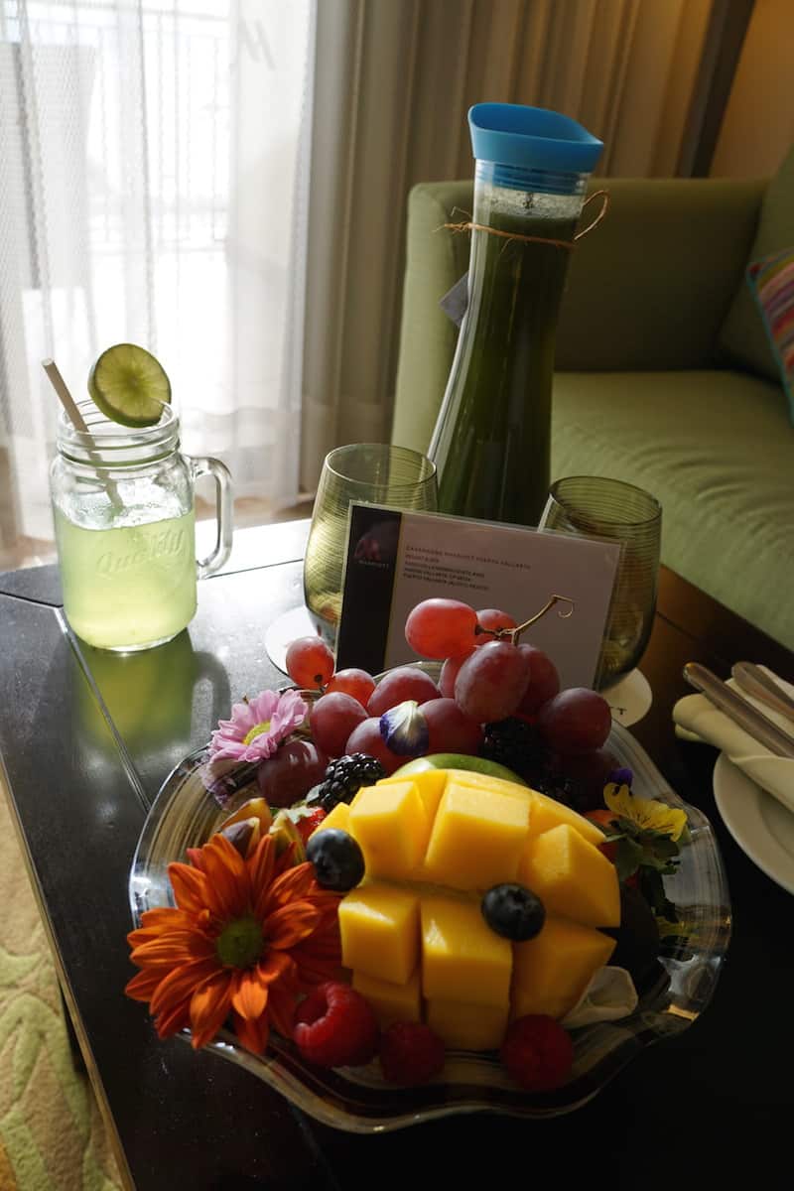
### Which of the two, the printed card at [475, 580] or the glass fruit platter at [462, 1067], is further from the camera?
The printed card, it's more distant.

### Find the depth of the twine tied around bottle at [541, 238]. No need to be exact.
I'd say 0.81 m.

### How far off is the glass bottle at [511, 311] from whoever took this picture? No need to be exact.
About 0.84 m from the camera.

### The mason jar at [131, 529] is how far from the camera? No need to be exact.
0.86 m, roughly.

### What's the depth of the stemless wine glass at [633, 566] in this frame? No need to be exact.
Around 0.84 m.

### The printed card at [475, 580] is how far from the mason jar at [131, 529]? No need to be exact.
Around 0.21 m.

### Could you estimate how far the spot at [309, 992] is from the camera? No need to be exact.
The depth is 0.60 m.

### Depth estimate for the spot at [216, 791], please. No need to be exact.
Estimated at 0.71 m.

